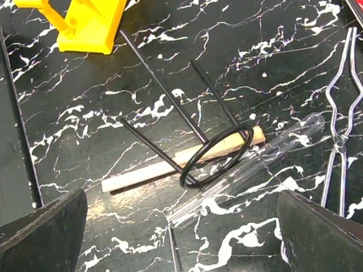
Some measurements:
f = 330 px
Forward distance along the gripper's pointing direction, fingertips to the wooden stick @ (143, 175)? 5.0 inches
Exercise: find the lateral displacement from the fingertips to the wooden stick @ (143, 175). left by 1.6 inches
